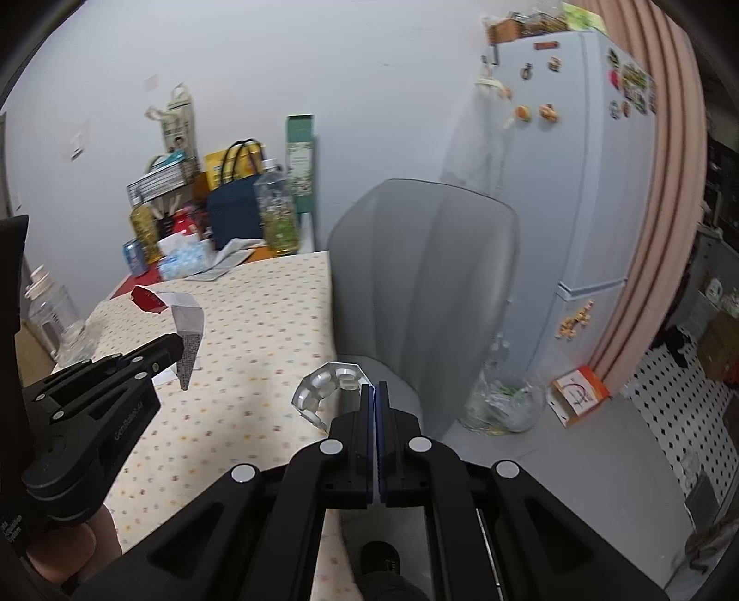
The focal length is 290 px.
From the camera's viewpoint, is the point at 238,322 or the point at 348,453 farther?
the point at 238,322

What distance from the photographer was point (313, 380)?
4.98 inches

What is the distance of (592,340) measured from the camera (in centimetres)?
97.4

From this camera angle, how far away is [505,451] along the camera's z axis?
3.044ft

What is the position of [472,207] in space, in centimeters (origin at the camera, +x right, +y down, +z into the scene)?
(19.5, -20.7, 48.3)

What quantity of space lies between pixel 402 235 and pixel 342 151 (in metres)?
0.545

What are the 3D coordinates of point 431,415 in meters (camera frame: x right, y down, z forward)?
(0.130, 0.206, 0.565)

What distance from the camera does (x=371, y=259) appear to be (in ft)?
2.209

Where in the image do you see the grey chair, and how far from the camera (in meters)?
(430, 278), 0.576 meters

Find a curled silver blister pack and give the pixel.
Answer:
(324, 393)

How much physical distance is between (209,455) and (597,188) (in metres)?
0.993

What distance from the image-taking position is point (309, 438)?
0.280 m

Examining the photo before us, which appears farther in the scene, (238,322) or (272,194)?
(272,194)

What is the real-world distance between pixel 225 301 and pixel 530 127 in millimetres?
1033

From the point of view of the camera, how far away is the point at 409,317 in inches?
25.70

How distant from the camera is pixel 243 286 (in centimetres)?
54.5

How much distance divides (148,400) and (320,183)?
103.1cm

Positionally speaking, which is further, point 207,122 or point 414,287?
point 207,122

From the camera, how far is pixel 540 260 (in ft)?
2.787
